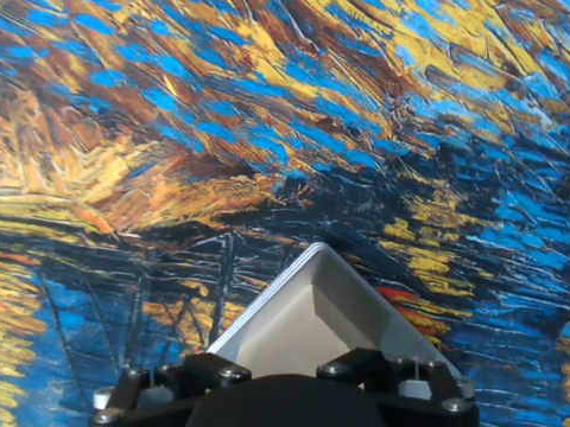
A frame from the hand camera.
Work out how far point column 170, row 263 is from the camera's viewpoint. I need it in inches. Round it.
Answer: 13
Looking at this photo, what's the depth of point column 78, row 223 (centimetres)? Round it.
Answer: 33
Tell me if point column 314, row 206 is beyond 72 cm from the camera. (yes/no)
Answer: no
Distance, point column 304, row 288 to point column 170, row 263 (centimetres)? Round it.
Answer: 9
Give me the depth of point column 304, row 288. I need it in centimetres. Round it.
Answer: 32
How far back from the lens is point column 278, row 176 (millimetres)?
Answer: 330
